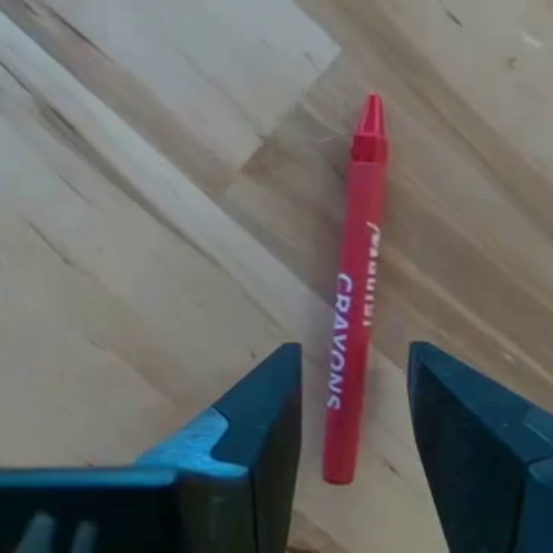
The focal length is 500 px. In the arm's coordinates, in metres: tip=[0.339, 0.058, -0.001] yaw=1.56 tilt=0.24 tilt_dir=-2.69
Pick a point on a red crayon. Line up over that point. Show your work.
Red crayon: at (347, 314)
Spot straight below the gripper: (361, 357)
Error right in the image ≈ -0.003 m
Error up in the image ≈ 0.010 m
Image right, in the arm's axes = (cos(yaw), sin(yaw)) = (cos(1.56), sin(1.56)) = (0.011, 1.000)
Image up, in the arm's axes = (-sin(yaw), cos(yaw)) = (-1.000, 0.011)
Move = error right * image right + error up * image up = -0.003 * (0.011, 1.000) + 0.010 * (-1.000, 0.011) = (-0.010, -0.003) m
New position = tip + move = (0.339, 0.058) + (-0.010, -0.003) = (0.329, 0.055) m
Length of the move = sqrt((-0.010)^2 + (-0.003)^2) = 0.010 m
Already lined up (within 0.02 m)? 0.010 < 0.02, so yes
